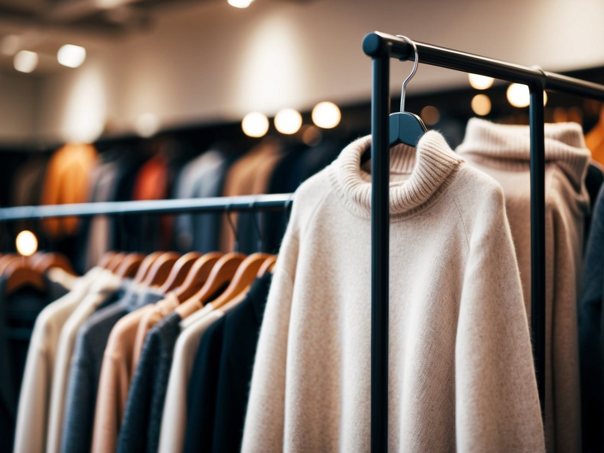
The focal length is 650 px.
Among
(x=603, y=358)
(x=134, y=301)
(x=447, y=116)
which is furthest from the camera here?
(x=447, y=116)

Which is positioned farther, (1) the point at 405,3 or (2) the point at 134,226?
(2) the point at 134,226

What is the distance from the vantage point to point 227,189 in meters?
3.66

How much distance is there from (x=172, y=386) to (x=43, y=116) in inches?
220

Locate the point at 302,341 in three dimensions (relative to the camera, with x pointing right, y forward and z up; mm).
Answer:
(1, 1211, -214)

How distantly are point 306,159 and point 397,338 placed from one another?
231 cm

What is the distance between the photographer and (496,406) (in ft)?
3.31

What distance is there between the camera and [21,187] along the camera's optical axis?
557cm

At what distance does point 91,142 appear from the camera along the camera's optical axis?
17.7ft

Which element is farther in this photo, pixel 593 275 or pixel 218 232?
pixel 218 232

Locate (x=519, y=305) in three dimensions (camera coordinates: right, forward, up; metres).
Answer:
(0.34, 1.03, -0.12)

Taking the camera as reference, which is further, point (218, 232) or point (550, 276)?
point (218, 232)

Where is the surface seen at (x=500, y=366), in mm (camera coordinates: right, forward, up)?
(310, 1022, -219)

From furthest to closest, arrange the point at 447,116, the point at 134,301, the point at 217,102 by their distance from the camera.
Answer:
1. the point at 217,102
2. the point at 447,116
3. the point at 134,301

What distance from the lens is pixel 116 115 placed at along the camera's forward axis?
5187 mm

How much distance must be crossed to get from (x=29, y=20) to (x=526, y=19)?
3.45 metres

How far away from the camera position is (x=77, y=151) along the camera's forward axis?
5.22 meters

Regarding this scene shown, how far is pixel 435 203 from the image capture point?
3.65 feet

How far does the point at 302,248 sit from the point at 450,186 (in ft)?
1.03

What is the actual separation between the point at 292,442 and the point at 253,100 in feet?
10.4

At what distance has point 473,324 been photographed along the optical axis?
3.34ft

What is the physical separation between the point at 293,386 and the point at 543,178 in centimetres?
59

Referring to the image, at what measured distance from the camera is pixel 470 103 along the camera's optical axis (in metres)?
3.21
